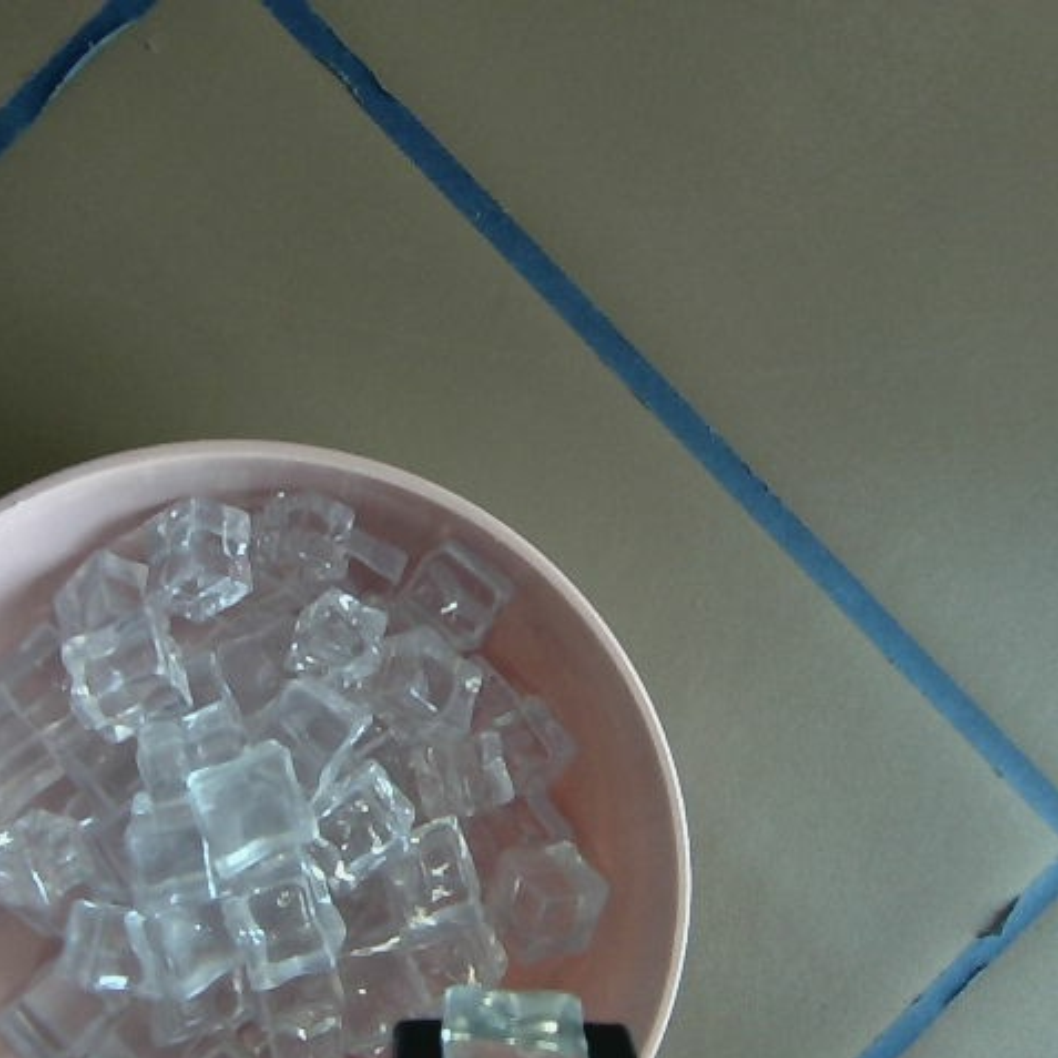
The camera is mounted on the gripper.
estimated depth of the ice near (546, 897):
27 cm
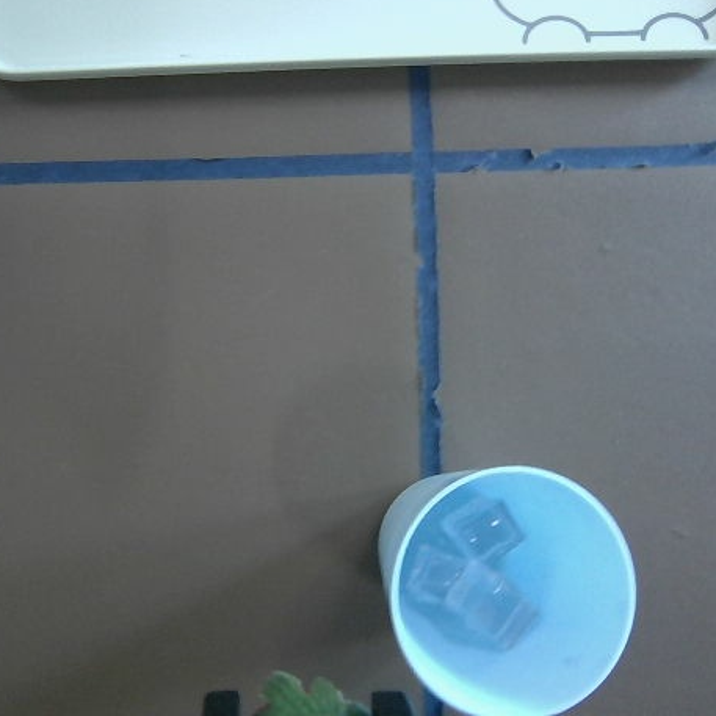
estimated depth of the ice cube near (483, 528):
27 cm
